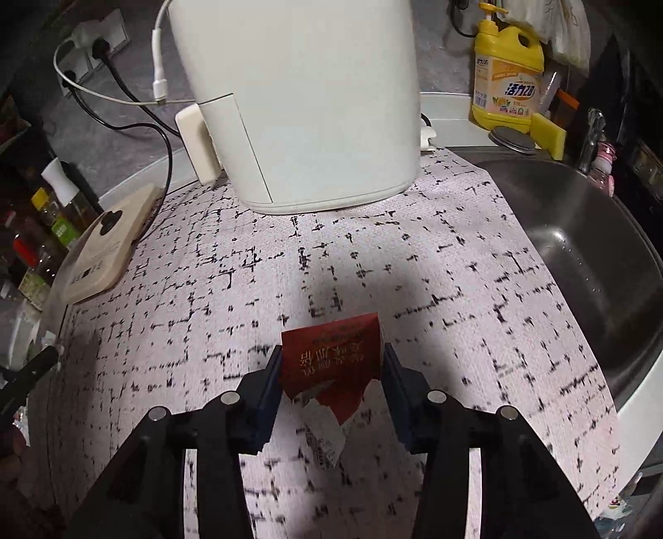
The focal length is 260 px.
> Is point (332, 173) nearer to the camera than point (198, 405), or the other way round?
Point (198, 405).
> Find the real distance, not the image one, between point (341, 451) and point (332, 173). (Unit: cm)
20.1 centimeters.
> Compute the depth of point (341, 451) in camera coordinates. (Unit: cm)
12.6 centimeters.
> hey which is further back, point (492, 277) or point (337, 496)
Point (492, 277).
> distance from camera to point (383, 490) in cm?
10.8 centimeters.
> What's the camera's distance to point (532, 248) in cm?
17.8 centimeters.
